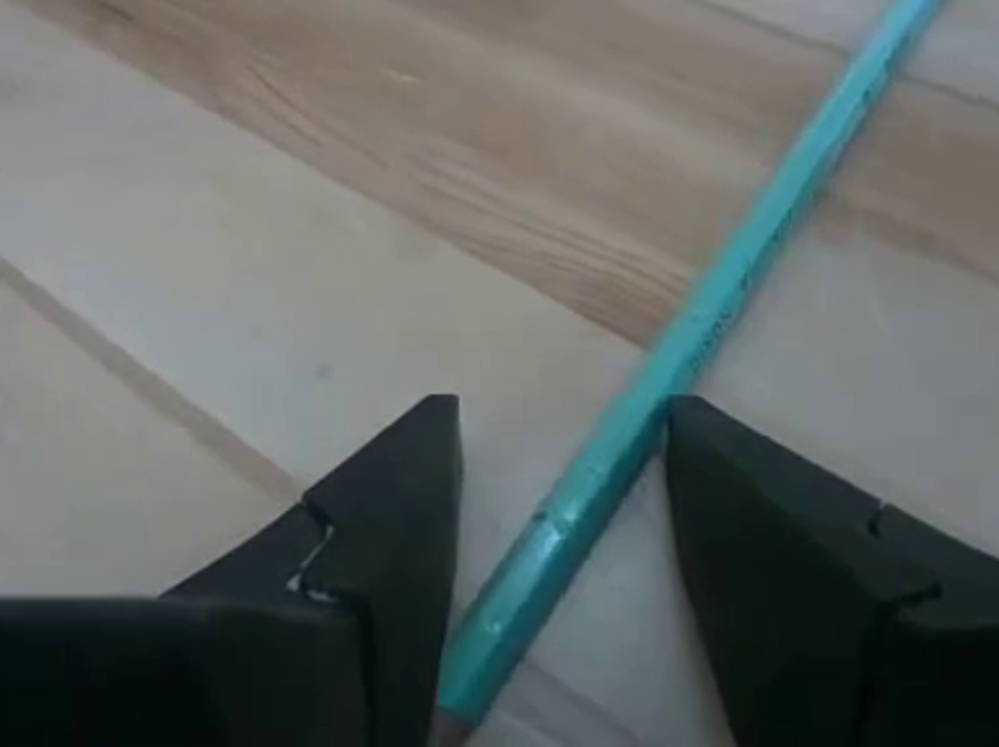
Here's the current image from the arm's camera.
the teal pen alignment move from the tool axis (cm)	0.3 left, 0.5 down
